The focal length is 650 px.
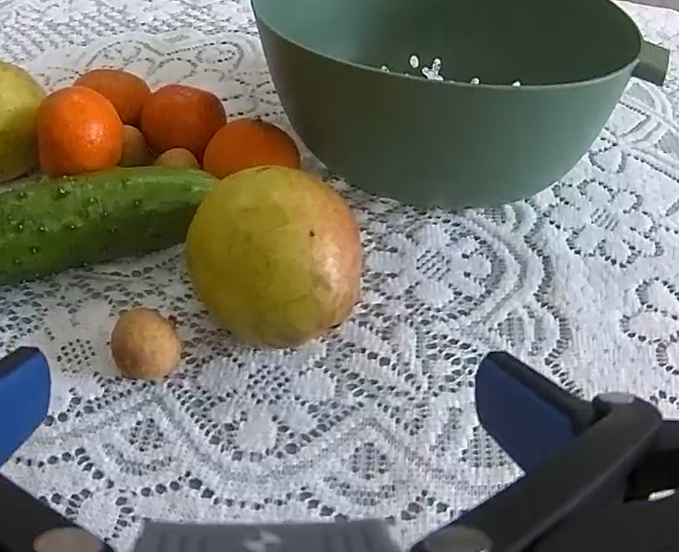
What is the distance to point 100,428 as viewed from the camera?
0.721 ft

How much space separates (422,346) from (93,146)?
16.2 cm

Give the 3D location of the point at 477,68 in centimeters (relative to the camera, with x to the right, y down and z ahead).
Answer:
(9.0, -12.9, 40.1)

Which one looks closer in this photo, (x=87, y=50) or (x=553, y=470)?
(x=553, y=470)

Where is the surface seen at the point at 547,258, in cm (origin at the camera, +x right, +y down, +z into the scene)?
(9.5, -0.6, 29.4)

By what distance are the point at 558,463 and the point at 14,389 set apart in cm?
9.2

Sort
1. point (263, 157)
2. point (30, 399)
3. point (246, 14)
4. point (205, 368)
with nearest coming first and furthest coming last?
point (30, 399)
point (205, 368)
point (263, 157)
point (246, 14)

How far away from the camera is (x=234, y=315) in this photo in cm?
22.7

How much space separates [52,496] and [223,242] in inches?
4.17

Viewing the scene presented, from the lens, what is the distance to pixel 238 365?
24.4 cm

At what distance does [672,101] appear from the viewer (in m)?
0.416

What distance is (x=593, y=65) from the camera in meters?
0.331

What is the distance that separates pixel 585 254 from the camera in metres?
0.297

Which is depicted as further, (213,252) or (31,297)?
(31,297)

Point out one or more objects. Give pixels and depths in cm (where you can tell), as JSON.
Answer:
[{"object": "green bowl", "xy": [447, 72]}, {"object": "small brown fruit", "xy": [145, 343], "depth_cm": 22.4}, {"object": "green cucumber", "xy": [50, 228], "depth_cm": 24.8}]

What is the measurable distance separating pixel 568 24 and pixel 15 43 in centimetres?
40.4

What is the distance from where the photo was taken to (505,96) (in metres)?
0.236

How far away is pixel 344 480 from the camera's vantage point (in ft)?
0.698
